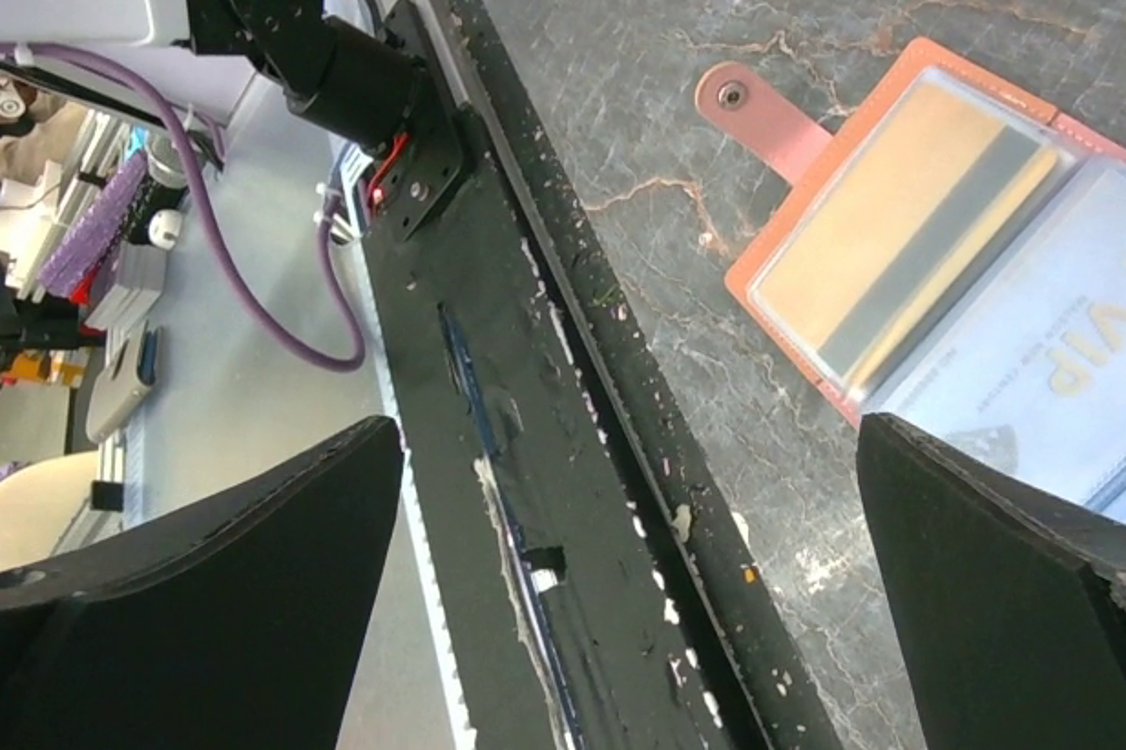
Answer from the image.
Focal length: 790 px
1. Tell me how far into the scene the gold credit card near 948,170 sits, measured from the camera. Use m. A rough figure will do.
0.23m.
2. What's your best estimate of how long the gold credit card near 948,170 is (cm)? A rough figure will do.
9cm.
